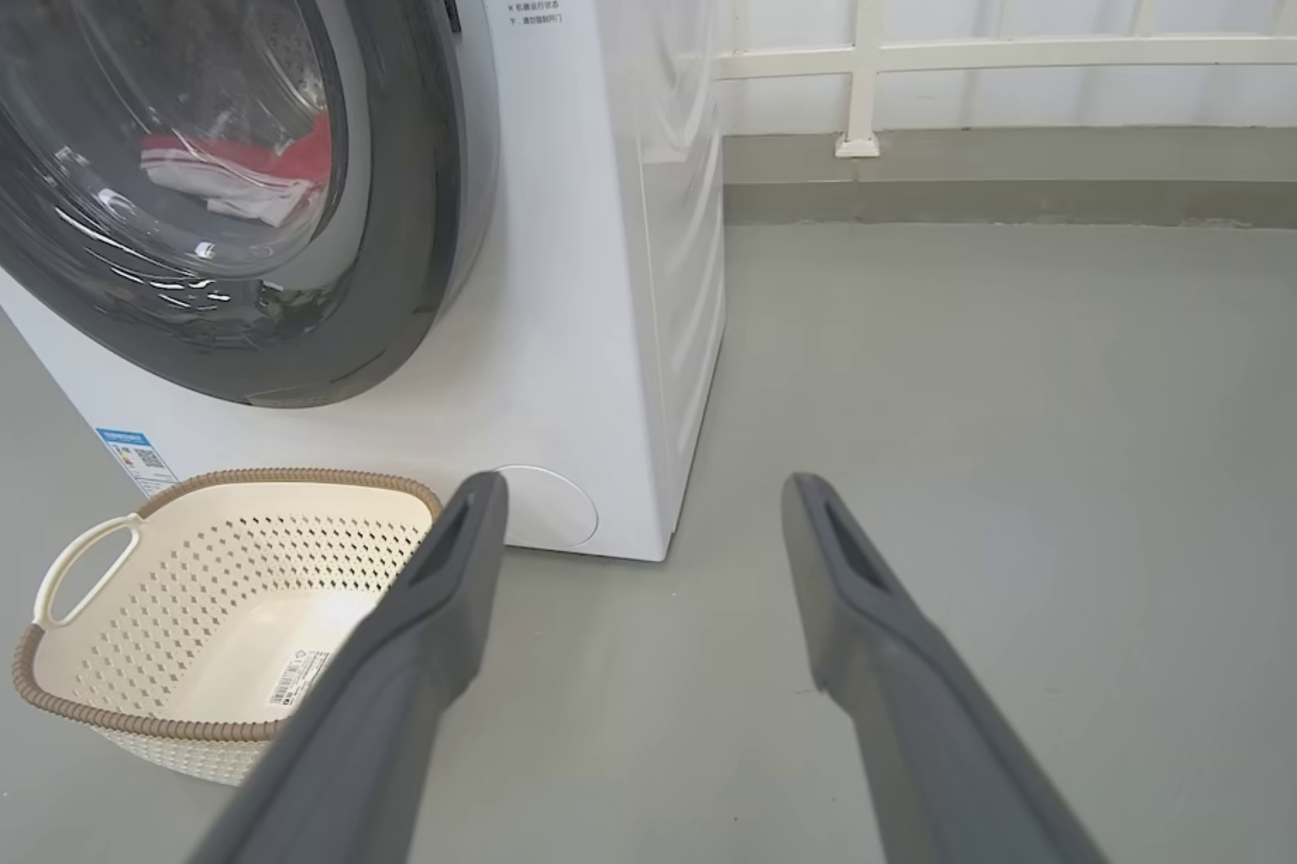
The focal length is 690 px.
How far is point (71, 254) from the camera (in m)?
0.486
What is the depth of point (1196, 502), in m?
0.576
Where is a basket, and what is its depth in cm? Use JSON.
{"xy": [181, 658], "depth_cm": 56.9}
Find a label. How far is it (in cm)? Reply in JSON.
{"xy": [131, 447], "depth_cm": 66.5}
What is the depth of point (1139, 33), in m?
0.939
